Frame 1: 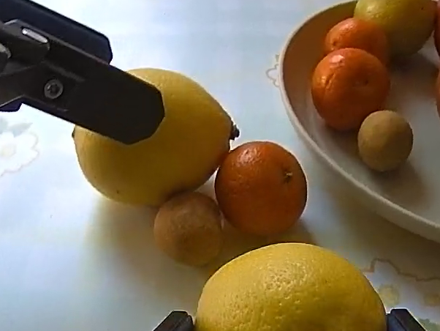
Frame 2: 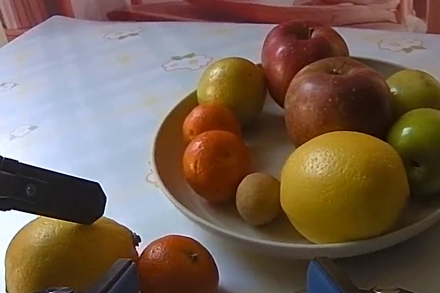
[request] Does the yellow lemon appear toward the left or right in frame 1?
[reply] Right.
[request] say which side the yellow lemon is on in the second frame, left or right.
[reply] Right.
